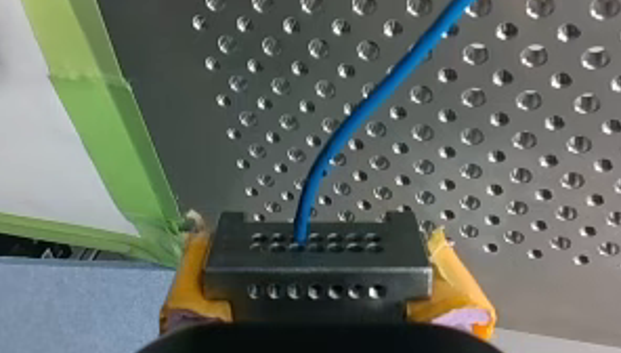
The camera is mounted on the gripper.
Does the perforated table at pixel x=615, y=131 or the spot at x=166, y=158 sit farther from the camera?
The spot at x=166, y=158.
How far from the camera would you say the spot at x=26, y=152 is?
37.4 cm.
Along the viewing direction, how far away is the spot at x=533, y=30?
22.5 cm.
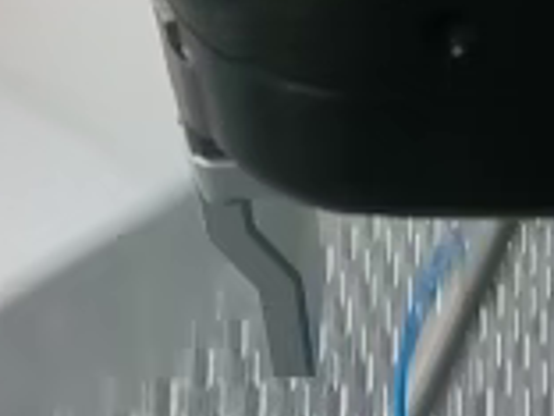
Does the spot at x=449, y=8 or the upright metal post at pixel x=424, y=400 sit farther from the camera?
The upright metal post at pixel x=424, y=400.
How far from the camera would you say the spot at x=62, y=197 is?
152.1 cm.
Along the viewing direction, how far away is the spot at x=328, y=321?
38.2 cm.
